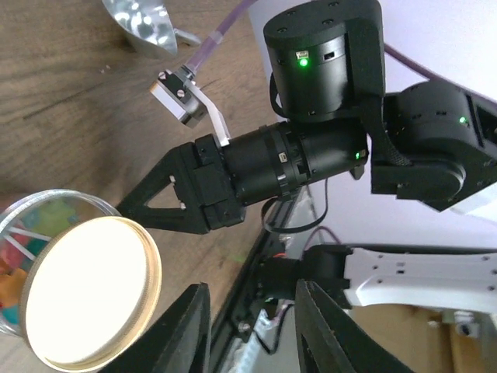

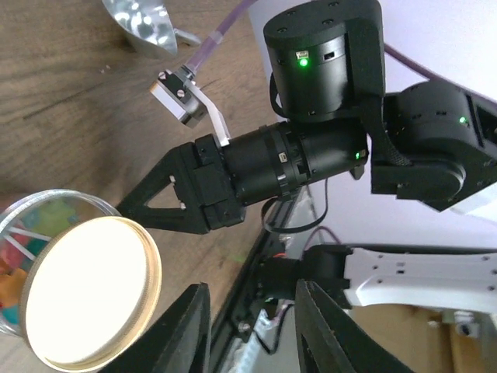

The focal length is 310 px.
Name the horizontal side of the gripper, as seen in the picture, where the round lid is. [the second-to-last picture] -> left
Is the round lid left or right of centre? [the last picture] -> left
